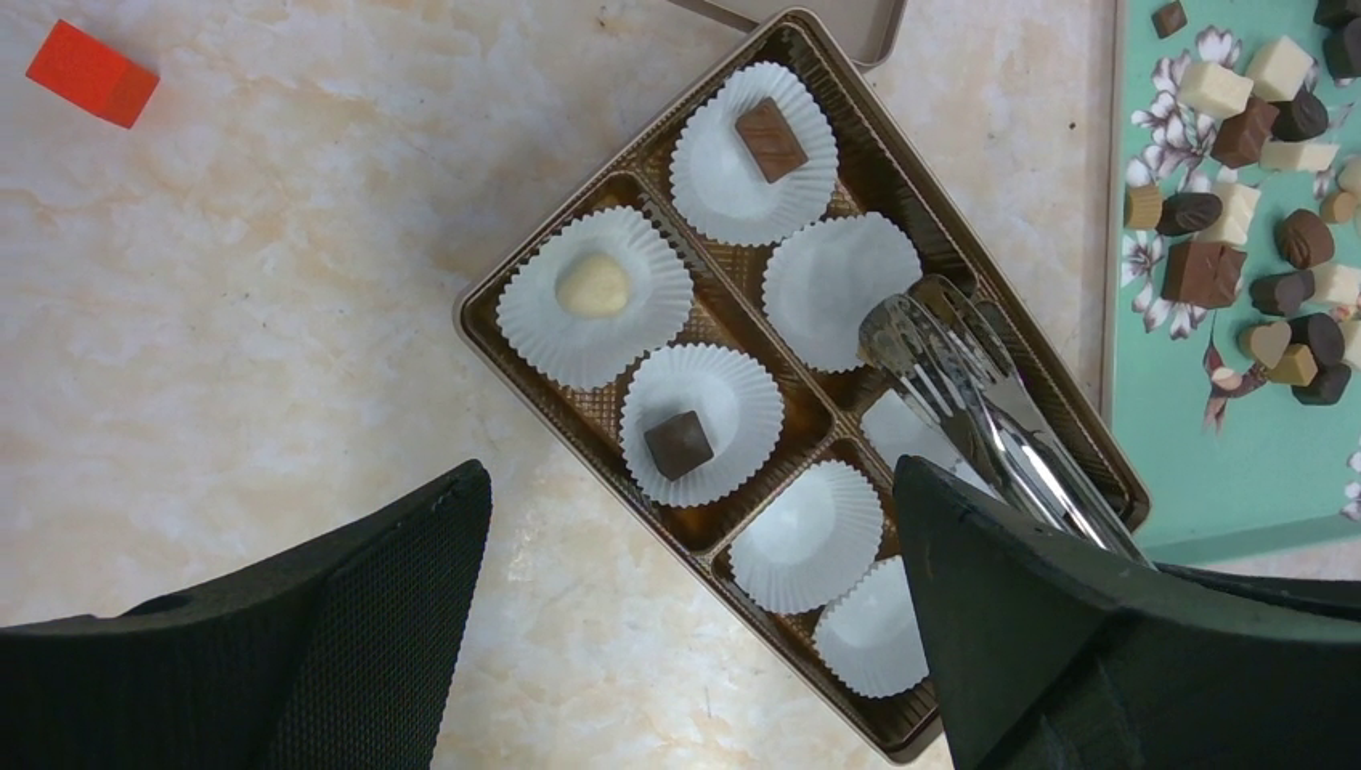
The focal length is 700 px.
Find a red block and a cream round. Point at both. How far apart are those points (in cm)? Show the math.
Red block: pixel (93, 74), depth ≈ 25.8 cm
Cream round: pixel (593, 286), depth ≈ 32.5 cm
Gap in the image plane ≈ 19.2 cm
Depth gap = 32.5 − 25.8 = 6.7 cm
Distance = √(gap in the image plane² + depth gap²) = √(19.2² + 6.7²) = 20.3 cm
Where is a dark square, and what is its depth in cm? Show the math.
Position in the image: (679, 441)
Edge pixels: (654, 458), (704, 433)
Span in pixels = √((704 − 654)² + (458 − 433)²) = 56 px
Real span ≈ 2.8 cm
Distance = focal length × real span / span in pixels = 700 × 2.8 / 56 = 35.0 cm
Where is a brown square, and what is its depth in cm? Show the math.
Position in the image: (771, 138)
Edge pixels: (751, 109), (789, 172)
Span in pixels = √((789 − 751)² + (172 − 109)²) = 74 px
Real span ≈ 3.5 cm
Distance = focal length × real span / span in pixels = 700 × 3.5 / 74 = 33.1 cm
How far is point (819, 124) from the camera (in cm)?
32.7
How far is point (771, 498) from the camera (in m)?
0.323
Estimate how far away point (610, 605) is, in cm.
36.3
